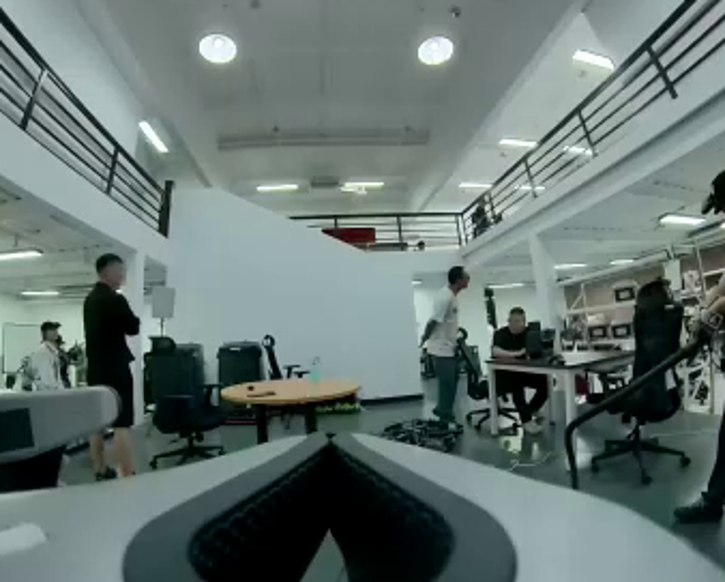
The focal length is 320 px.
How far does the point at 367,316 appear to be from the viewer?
16.225 ft

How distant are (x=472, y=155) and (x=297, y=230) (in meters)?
4.847

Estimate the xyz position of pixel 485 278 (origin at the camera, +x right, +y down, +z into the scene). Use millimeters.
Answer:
(3013, -299, 7701)

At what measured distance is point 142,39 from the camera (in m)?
3.340

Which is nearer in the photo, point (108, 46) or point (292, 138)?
point (108, 46)

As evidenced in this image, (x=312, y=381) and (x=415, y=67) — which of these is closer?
(x=312, y=381)

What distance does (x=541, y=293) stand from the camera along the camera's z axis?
4383 millimetres

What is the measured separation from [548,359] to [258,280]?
385.1 cm

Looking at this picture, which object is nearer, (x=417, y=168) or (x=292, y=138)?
(x=292, y=138)

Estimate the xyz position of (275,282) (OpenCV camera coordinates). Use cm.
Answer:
(-129.3, -12.4, 469.9)

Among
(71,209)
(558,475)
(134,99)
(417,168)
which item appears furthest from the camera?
(417,168)

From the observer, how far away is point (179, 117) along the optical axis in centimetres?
494.1

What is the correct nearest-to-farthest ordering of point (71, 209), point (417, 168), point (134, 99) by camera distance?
point (71, 209), point (134, 99), point (417, 168)

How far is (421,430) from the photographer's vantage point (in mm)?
2846

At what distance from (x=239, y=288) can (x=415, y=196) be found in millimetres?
6319

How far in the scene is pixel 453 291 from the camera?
3665mm

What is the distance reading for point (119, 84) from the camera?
3488 mm

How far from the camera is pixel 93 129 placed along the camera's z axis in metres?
2.954

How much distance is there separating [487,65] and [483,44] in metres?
0.384

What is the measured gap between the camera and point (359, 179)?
888.0 centimetres

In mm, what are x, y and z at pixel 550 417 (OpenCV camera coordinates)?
(1963, 1323, 3062)

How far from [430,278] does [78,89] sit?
21.565 ft

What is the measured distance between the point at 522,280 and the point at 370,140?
193.46 inches
